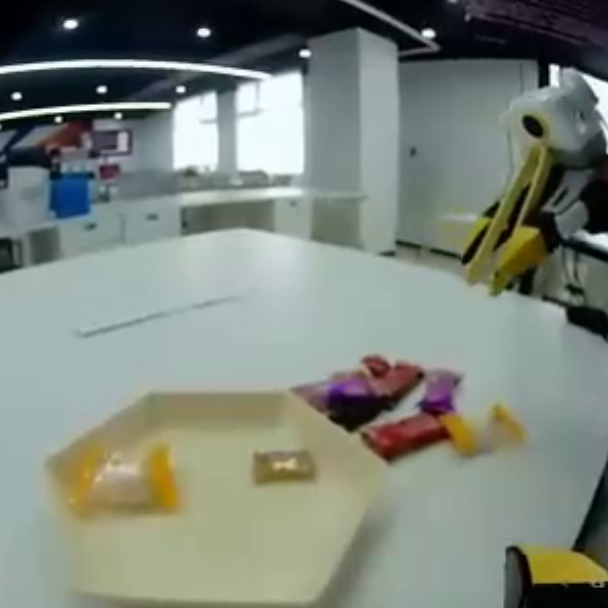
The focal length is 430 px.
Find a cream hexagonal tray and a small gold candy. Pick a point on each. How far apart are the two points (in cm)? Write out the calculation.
Cream hexagonal tray: at (213, 541), depth ≈ 24.6 cm
Small gold candy: at (281, 467), depth ≈ 29.8 cm
Difference across the image ≈ 5.6 cm
Depth difference = 29.8 - 24.6 = 5.2 cm
Straight-line distance = √(difference across the image² + depth difference²) = √(5.6² + 5.2²) = 7.6 cm
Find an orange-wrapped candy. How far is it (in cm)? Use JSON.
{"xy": [117, 478], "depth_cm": 26.7}
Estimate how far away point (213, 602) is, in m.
0.186
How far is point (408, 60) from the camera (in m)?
4.051
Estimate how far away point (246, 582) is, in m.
0.217
